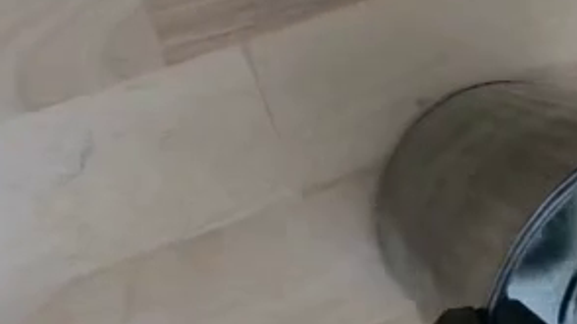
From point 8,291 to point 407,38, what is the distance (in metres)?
0.137

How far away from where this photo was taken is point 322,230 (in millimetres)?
197

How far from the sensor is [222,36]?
0.189 meters

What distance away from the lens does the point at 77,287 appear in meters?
0.201

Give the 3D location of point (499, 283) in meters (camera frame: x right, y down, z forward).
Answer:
(0.034, 0.020, 0.098)

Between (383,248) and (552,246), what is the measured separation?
0.285 feet

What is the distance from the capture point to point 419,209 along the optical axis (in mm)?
152

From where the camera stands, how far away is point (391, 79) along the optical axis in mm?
190

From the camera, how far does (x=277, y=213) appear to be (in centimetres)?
19.7

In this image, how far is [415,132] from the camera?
18.5 cm

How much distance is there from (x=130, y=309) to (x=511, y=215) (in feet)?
0.436

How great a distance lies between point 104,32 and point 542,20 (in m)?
0.125

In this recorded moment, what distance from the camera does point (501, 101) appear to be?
159mm

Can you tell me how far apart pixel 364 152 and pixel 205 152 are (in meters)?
0.046

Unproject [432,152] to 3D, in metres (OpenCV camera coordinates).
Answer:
(0.037, -0.003, 0.161)

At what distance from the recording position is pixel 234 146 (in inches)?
7.62

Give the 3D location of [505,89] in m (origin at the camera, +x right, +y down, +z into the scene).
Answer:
(0.062, -0.021, 0.177)
